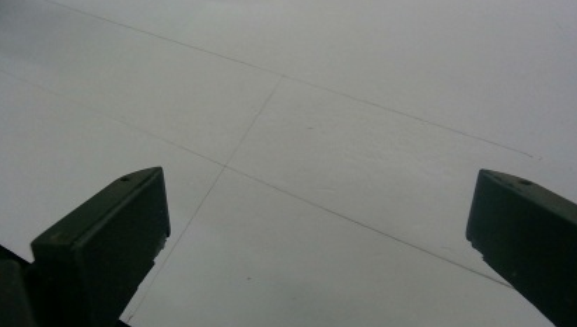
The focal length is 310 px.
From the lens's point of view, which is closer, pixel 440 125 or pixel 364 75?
pixel 440 125

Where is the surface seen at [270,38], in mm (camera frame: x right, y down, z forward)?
(-16, -113, 275)

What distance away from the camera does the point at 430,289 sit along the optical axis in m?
0.172

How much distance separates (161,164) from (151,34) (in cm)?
14.5

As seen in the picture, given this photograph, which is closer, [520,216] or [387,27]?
[520,216]

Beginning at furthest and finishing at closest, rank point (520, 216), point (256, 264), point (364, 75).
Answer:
point (364, 75) > point (256, 264) > point (520, 216)

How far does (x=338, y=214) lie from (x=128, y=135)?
0.168 m

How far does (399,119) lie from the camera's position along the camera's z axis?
0.744ft

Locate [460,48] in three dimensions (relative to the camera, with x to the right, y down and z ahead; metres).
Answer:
(0.147, -0.098, 0.259)

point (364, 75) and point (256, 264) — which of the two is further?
point (364, 75)

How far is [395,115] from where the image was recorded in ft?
0.751

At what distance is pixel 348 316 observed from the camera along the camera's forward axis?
168 millimetres

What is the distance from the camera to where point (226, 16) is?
0.293 m

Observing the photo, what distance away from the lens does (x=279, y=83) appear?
0.817 ft

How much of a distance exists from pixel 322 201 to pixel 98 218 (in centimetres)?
14.9

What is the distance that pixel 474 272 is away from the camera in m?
0.175

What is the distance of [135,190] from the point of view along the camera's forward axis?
79mm

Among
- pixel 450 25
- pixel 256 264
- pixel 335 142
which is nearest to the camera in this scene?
pixel 256 264

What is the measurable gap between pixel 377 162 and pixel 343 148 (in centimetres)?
2.5

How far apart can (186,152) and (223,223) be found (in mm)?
63

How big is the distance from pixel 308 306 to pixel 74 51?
0.985ft

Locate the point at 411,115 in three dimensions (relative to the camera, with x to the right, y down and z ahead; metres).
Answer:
(0.092, -0.036, 0.228)

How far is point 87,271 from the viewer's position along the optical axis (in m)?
0.060
